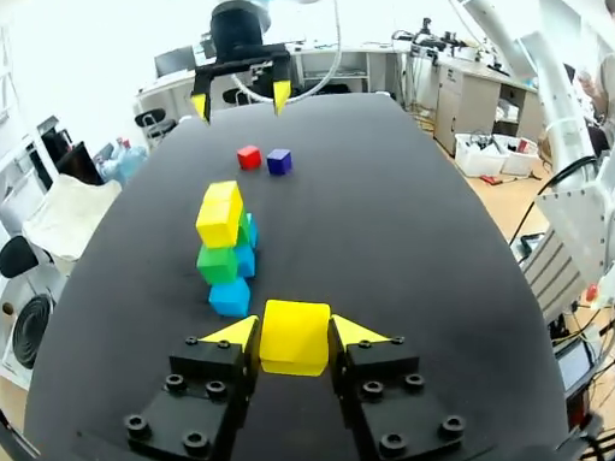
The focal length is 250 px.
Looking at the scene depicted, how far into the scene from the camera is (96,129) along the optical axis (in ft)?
5.433

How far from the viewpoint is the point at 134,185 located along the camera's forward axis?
1.513 ft

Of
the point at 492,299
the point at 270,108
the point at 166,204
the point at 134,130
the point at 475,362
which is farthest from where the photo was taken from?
the point at 134,130

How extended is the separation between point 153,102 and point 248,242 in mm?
3483

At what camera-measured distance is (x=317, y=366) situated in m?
0.103

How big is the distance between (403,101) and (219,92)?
2.292 meters

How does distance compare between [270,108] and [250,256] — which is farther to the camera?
[270,108]

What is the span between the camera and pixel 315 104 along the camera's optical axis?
2.204 feet

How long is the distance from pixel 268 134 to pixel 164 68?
3.110m

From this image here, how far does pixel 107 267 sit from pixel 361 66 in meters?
3.028

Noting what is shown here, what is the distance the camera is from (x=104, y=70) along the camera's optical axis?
157.2 centimetres

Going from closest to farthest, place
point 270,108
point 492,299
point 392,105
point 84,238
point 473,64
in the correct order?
point 492,299 → point 392,105 → point 270,108 → point 84,238 → point 473,64

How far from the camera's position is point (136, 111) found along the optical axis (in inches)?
86.92

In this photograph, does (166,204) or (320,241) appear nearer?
(320,241)

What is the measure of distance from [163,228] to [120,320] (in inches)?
6.49

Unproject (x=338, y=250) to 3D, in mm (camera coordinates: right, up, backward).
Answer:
(37, -24, -295)

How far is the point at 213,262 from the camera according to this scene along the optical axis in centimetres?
21.9

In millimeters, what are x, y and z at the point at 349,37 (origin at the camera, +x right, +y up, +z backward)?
(506, 2136, -2202)

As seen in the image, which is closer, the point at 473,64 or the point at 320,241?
the point at 320,241

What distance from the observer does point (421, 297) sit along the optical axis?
0.239 m

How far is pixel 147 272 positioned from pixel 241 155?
255 millimetres

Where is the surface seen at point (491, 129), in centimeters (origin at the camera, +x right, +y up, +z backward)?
(155.7, 82.3, -158.1)

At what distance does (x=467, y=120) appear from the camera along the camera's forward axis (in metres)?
1.568
